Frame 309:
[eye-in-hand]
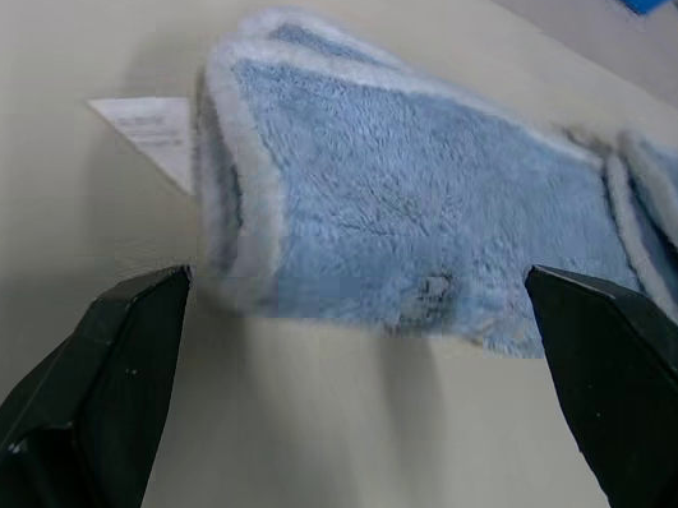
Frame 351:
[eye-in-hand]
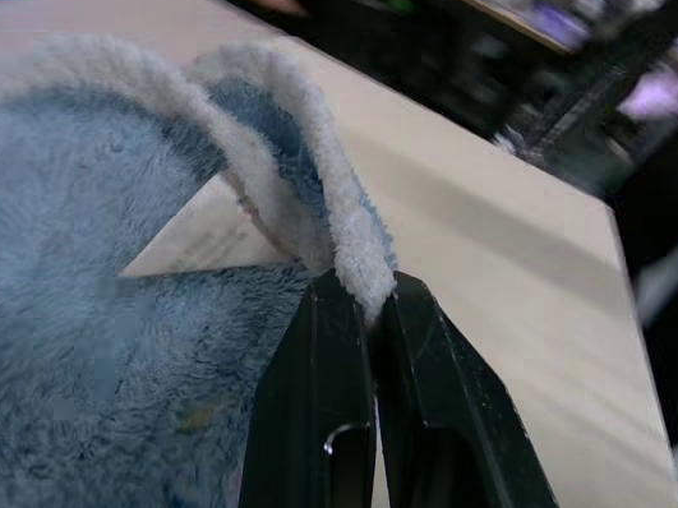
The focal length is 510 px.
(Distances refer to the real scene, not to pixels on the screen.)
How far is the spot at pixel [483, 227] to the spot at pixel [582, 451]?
208 millimeters.
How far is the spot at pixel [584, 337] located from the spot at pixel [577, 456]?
117 millimeters.
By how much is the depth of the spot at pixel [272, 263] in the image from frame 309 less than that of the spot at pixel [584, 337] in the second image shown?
258 millimeters.
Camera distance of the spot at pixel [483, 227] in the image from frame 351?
434 millimeters.
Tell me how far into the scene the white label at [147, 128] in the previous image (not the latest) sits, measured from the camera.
122 millimeters.
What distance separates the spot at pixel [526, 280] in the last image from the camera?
394 millimeters.
